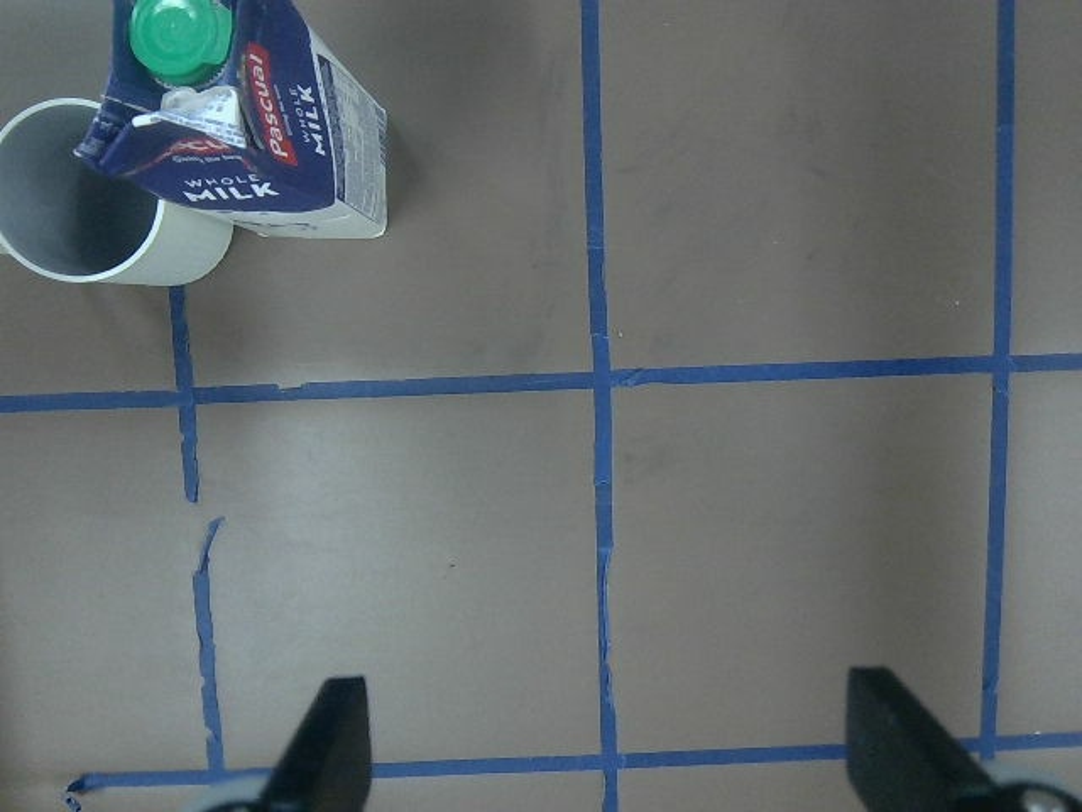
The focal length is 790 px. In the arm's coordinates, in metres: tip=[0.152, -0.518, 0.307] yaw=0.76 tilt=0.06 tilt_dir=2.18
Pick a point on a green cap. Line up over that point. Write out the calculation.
Green cap: pixel (178, 38)
Going straight down, the gripper lands at: (561, 477)
Offset right in the image: about -0.128 m
Offset up in the image: about 0.176 m
Image right, in the arm's axes = (cos(yaw), sin(yaw)) = (cos(0.76), sin(0.76)) = (0.725, 0.689)
Image up, in the arm's axes = (-sin(yaw), cos(yaw)) = (-0.689, 0.725)
Move = offset right * image right + offset up * image up = -0.128 * (0.725, 0.689) + 0.176 * (-0.689, 0.725) = (-0.214, 0.039) m
Goal = tip + move = (0.152, -0.518) + (-0.214, 0.039) = (-0.062, -0.479) m
Length of the move = sqrt((-0.214)^2 + 0.039^2) = 0.218 m
Lined up before the move (within 0.02 m)? 0.218 >= 0.02, so no
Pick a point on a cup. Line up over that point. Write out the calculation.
Cup: pixel (76, 224)
Going straight down, the gripper lands at: (561, 477)
Offset right in the image: about -0.257 m
Offset up in the image: about 0.146 m
Image right, in the arm's axes = (cos(yaw), sin(yaw)) = (cos(0.76), sin(0.76)) = (0.725, 0.689)
Image up, in the arm's axes = (-sin(yaw), cos(yaw)) = (-0.689, 0.725)
Move = offset right * image right + offset up * image up = -0.257 * (0.725, 0.689) + 0.146 * (-0.689, 0.725) = (-0.287, -0.071) m
Goal = tip + move = (0.152, -0.518) + (-0.287, -0.071) = (-0.135, -0.589) m
Length of the move = sqrt((-0.287)^2 + (-0.071)^2) = 0.296 m
Lined up before the move (within 0.02 m)? 0.296 >= 0.02, so no
